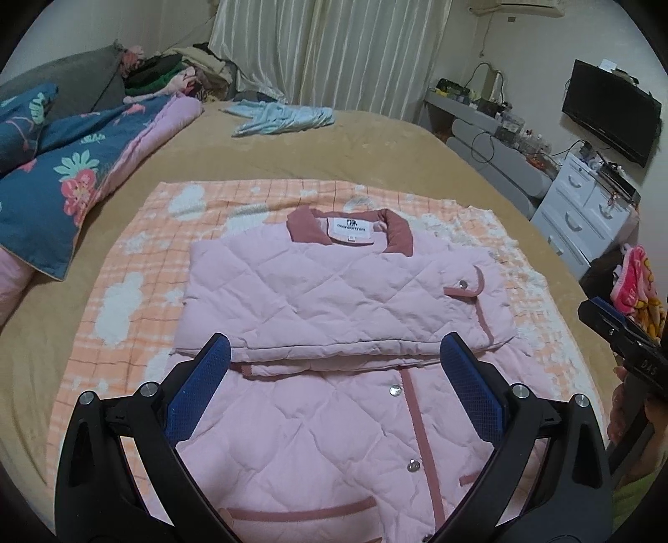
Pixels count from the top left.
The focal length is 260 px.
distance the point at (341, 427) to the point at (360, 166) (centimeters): 71.1
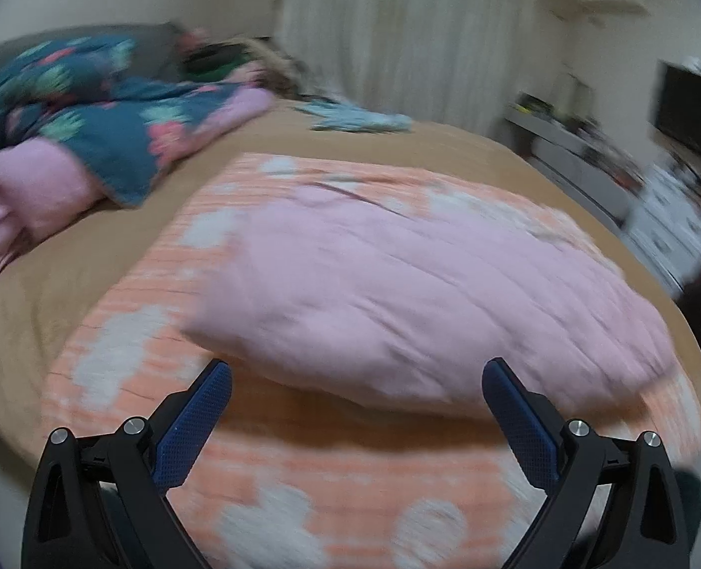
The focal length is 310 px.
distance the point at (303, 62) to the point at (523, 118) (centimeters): 199.7
